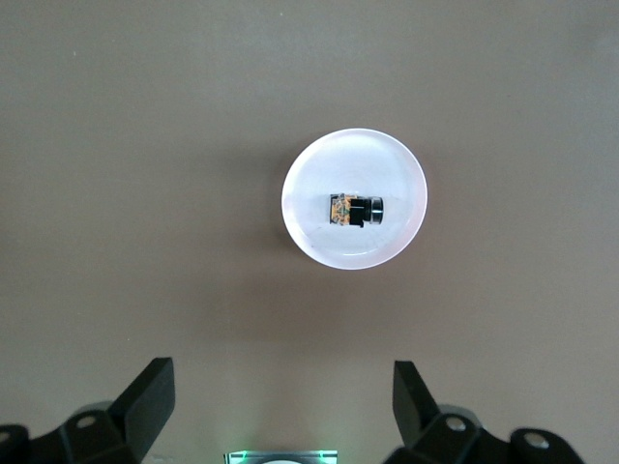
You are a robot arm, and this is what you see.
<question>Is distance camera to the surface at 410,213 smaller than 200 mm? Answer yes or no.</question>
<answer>no</answer>
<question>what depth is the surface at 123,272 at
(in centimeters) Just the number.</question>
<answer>51.0</answer>
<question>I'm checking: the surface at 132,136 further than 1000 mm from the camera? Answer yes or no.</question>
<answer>no</answer>
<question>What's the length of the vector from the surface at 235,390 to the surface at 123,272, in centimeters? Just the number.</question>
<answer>24.5</answer>
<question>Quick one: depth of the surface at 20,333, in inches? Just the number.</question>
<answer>21.1</answer>
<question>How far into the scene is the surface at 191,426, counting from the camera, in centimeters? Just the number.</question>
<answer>60.0</answer>
